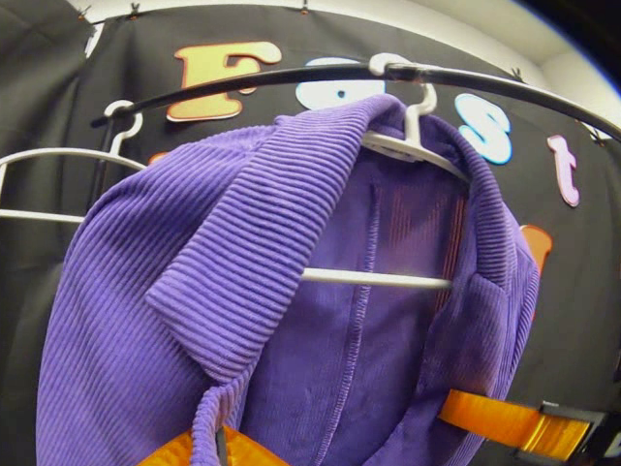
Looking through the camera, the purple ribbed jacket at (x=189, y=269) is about 9.9 cm away.
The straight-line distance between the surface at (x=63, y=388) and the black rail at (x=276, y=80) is 29.1 cm.
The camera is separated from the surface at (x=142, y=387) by 10.4 cm.
